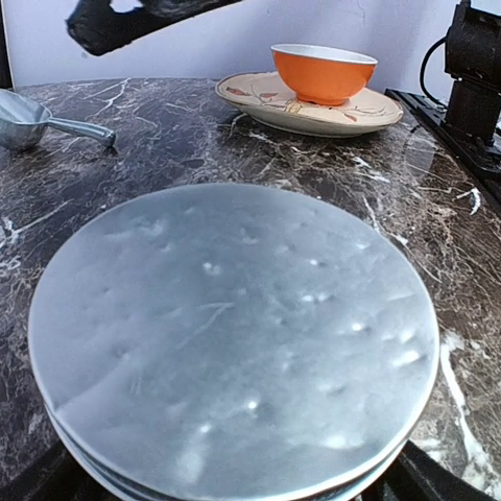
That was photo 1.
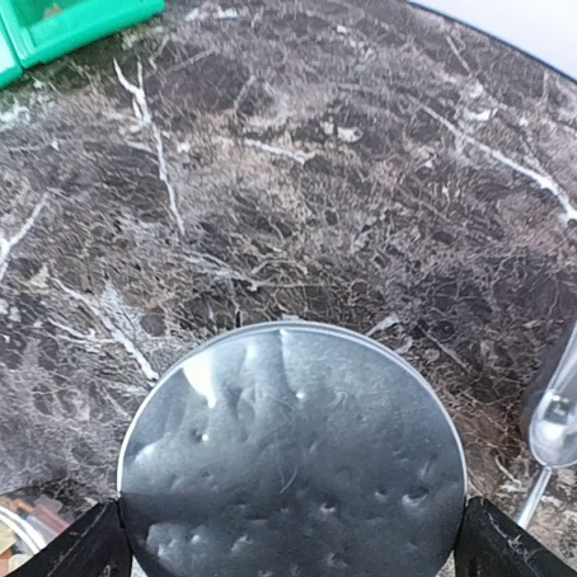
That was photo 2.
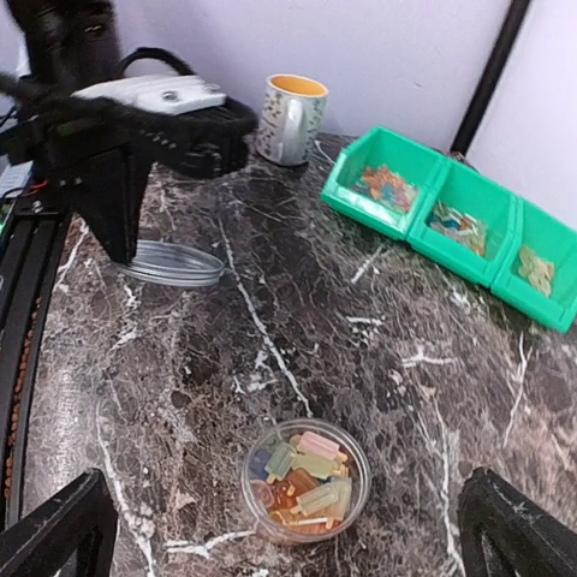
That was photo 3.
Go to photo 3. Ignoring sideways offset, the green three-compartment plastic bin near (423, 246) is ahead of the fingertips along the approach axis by 39.2 cm.
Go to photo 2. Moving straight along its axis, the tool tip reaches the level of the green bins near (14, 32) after 23.8 cm.
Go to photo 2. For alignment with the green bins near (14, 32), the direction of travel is left.
